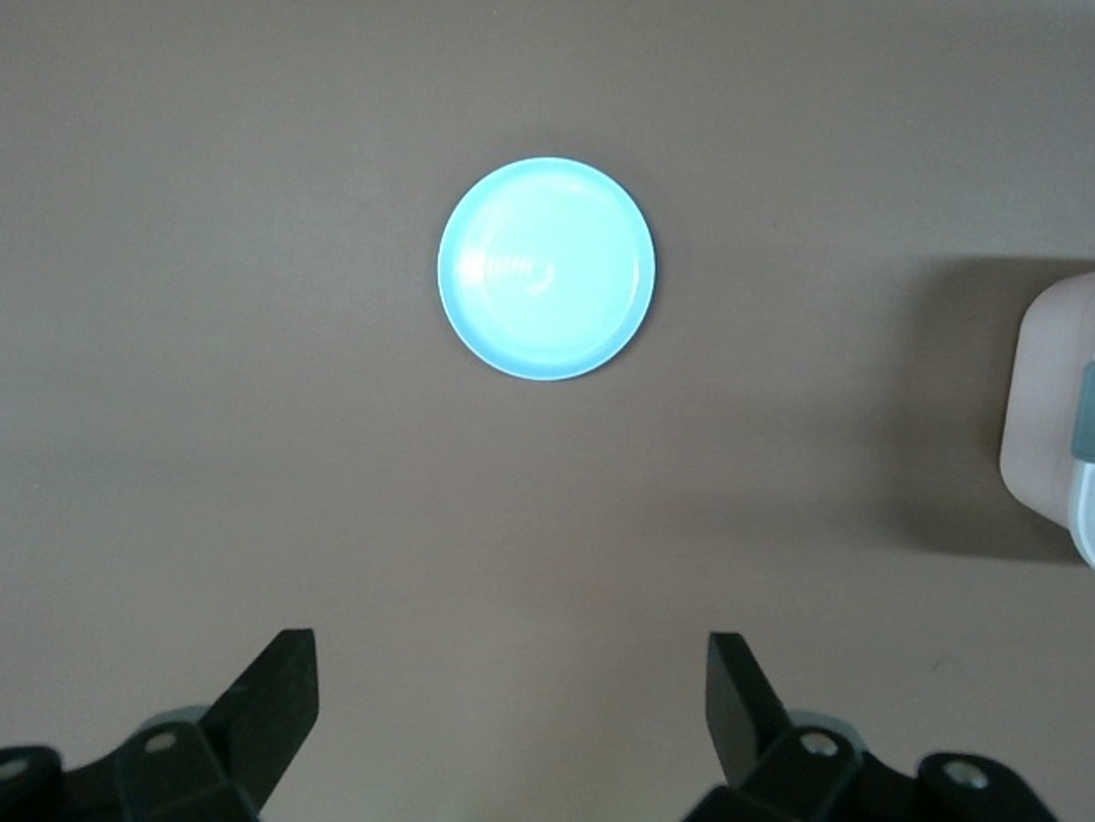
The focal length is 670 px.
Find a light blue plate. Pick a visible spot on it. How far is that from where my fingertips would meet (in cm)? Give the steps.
Where the fingertips would meet: pixel (511, 669), depth ≈ 16.4 cm
Light blue plate: pixel (544, 257), depth ≈ 57.5 cm
Ahead = object depth − fingertip depth = 57.5 − 16.4 = 41.1 cm
Right of the fingertips ≈ 0.3 cm
Down from the fingertips ≈ -20.1 cm
Total distance = √(ahead² + right² + down²) = √(41.1² + 0.3² + (-20.1)²) = 45.8 cm
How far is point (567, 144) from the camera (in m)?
0.566
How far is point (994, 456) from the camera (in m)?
0.571
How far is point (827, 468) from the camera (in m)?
0.586
